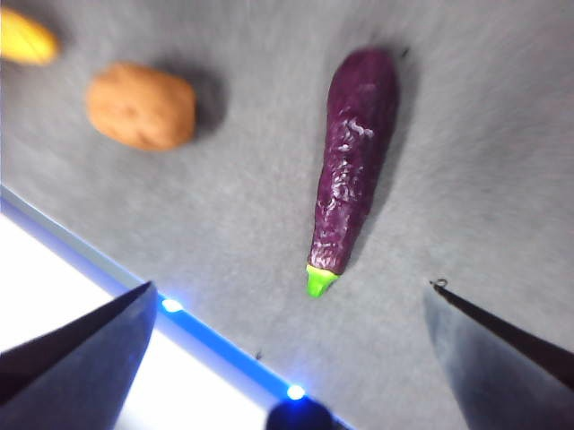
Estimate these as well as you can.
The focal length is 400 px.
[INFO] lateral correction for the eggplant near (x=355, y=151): Right
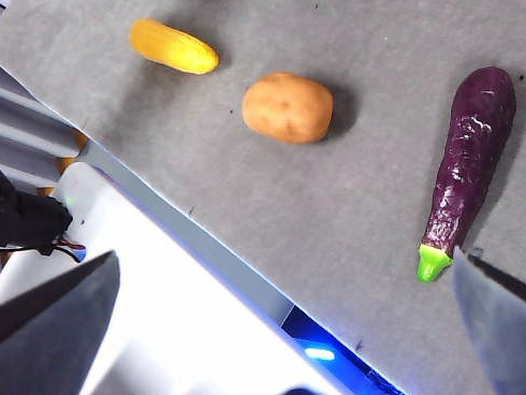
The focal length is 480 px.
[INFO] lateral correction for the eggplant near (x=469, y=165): Right
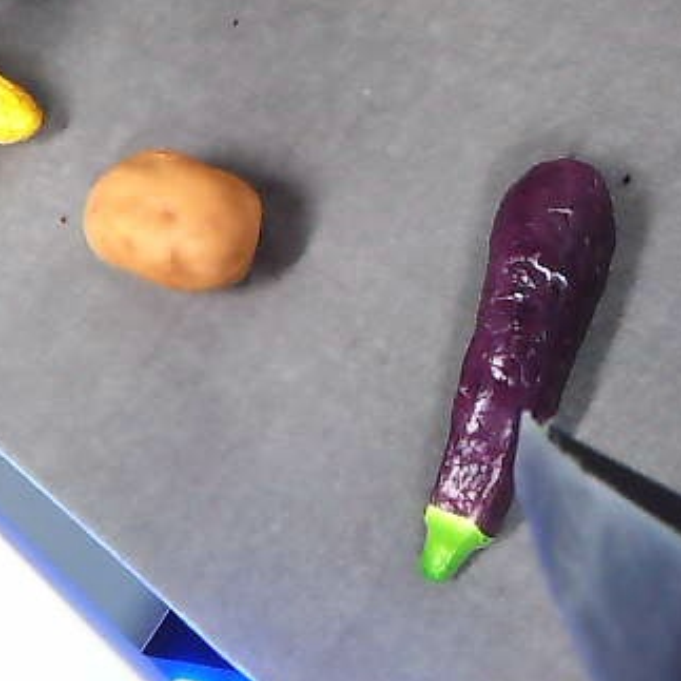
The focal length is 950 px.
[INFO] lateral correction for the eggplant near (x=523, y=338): Right
